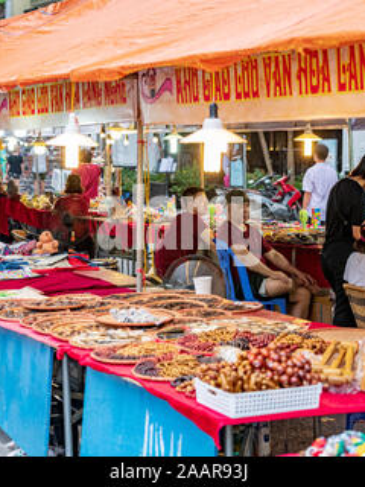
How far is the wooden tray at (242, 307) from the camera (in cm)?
544.1
